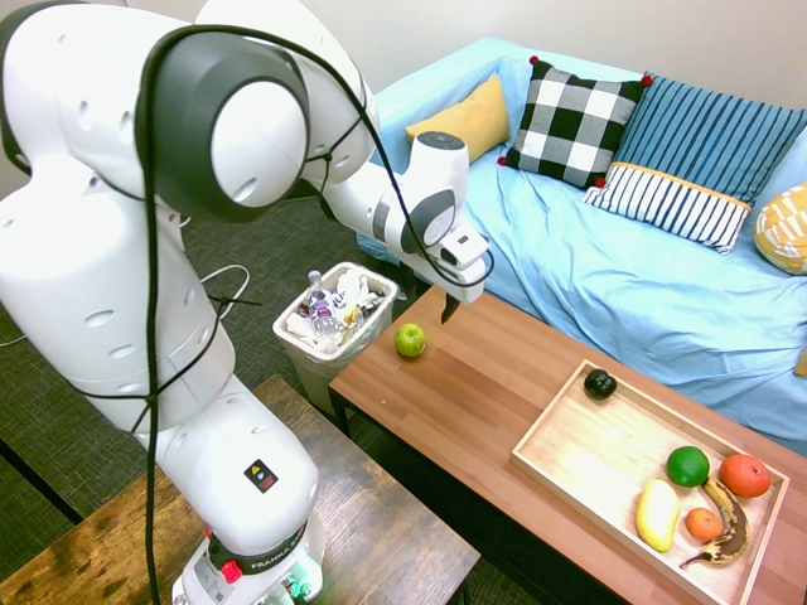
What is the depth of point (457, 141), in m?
0.698
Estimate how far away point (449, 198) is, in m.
0.687
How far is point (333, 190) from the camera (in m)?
0.677
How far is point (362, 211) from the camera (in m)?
0.684
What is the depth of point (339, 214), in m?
0.713
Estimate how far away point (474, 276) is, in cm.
79.1
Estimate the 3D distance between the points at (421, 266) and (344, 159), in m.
0.415
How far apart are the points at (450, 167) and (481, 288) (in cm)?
21.9
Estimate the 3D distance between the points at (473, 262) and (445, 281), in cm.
6.7
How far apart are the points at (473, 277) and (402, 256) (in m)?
0.156
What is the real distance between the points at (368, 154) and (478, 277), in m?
0.366
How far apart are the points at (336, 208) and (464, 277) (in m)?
0.225
